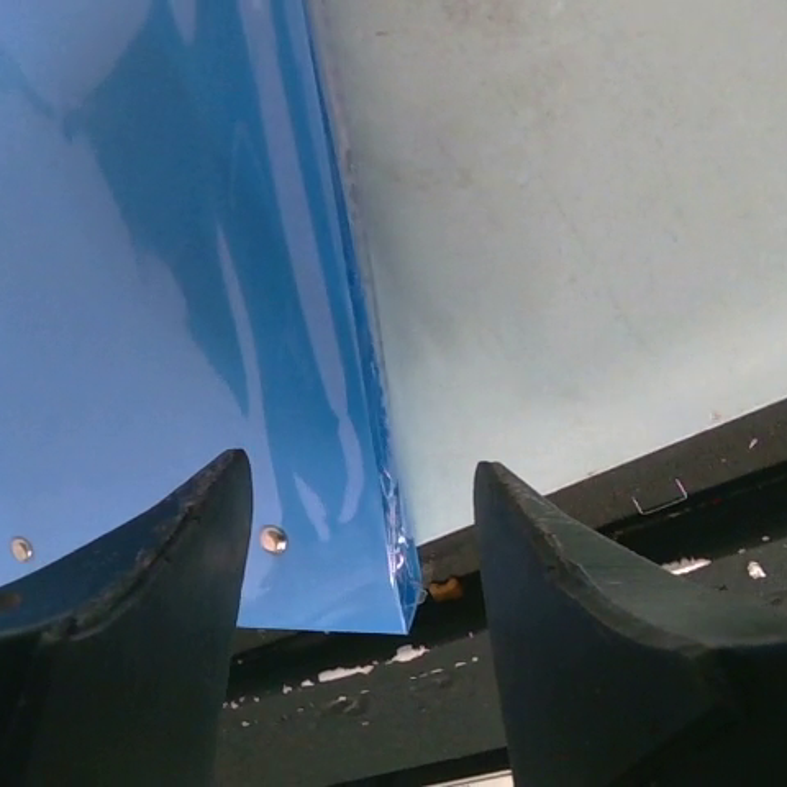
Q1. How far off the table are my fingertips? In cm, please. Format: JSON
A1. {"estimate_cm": 3.6}

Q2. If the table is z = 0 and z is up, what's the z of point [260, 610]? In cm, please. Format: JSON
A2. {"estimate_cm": 1.9}

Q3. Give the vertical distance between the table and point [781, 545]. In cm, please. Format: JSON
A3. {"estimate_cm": 0.0}

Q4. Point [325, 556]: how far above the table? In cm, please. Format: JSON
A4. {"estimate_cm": 1.9}

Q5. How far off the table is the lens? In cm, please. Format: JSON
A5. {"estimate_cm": 16.3}

